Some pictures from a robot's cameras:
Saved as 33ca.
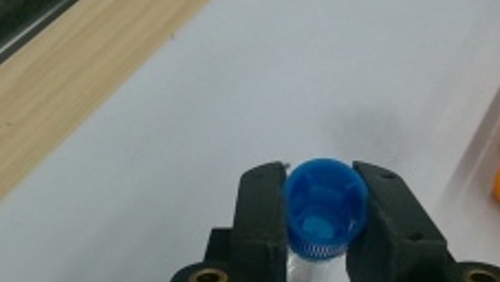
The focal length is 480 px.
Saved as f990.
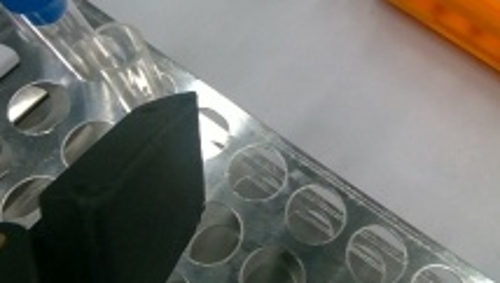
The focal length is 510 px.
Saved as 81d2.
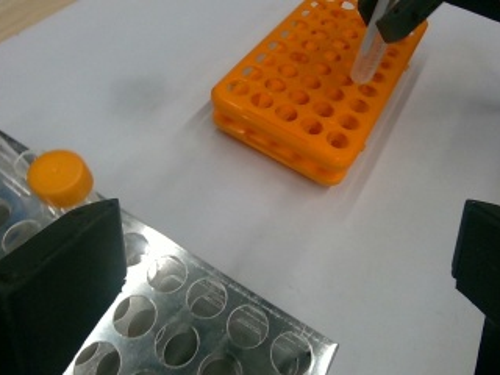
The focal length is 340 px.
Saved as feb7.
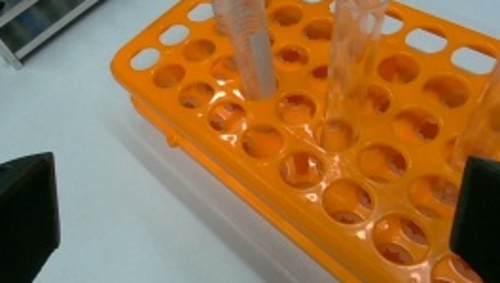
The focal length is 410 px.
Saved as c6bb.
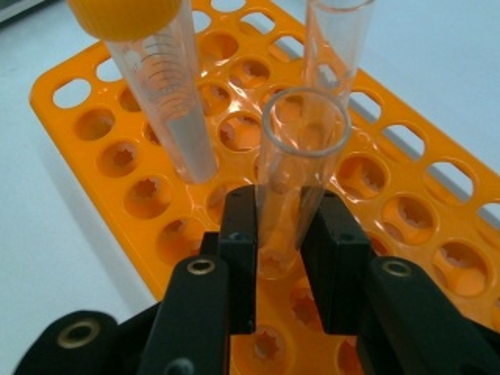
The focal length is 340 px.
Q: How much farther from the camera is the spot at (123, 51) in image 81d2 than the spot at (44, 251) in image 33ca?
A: 8.6 cm
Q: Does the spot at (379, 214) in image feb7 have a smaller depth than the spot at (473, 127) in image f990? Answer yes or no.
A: yes
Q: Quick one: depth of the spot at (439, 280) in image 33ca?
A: approximately 7.0 cm
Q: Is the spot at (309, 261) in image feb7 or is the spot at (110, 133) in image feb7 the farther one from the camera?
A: the spot at (110, 133) in image feb7
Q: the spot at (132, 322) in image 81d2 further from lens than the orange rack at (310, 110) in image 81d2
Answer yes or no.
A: no
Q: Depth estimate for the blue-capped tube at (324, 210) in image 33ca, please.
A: approximately 9.0 cm
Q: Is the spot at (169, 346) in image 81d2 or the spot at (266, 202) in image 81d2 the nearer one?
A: the spot at (169, 346) in image 81d2
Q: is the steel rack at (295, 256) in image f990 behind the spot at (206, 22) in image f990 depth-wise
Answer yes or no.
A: no
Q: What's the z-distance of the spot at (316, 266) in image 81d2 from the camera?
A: approximately 25.3 cm
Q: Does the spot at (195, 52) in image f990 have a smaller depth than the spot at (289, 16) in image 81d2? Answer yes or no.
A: yes
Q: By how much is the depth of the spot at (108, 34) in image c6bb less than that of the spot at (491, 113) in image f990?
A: 19.7 cm
